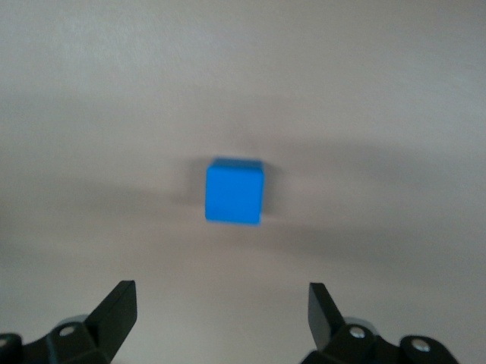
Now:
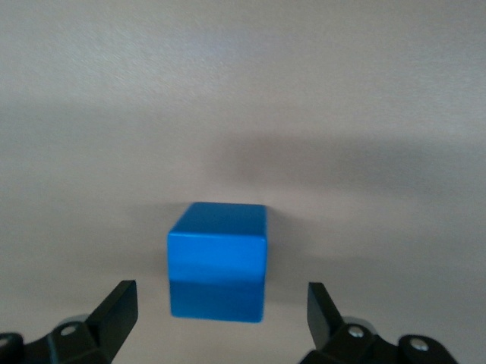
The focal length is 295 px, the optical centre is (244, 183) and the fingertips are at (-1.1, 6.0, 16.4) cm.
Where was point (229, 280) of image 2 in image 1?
[241, 201]
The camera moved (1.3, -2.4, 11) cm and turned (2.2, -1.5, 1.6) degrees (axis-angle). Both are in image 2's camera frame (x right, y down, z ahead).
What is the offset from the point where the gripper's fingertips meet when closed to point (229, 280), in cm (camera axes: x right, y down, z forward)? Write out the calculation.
Same point in image 1: (241, 201)
Lens distortion: small
With the camera's turn undone = (241, 201) rotated by (-2.2, 1.5, -1.6) degrees = (249, 212)
Disparity in y = 212 - 280 = -68 px
Pixels from centre = 212 - 183 = 29 px
Depth = (focal length · move down - pixels from centre · move ahead) / disparity = (295 · (-2.4) - 29 · 11) / (-68) = (-708 - 319) / (-68) = -1027 / (-68) = 15.1 cm
Right of the camera = (x - centre x) · depth / focal length = (229 - 244) · 15.1 / 295 = -0.8 cm
Down from the camera = (y - centre y) · depth / focal length = (280 - 183) · 15.1 / 295 = 5.0 cm
From the fingertips = (right, down, depth) - fingertips = (-0.8, 5.0, 15.1) - (-1.1, 6.0, 16.4) = (0.3, -1.0, -1.3) cm
Would closing now pinch that exact spot? maybe
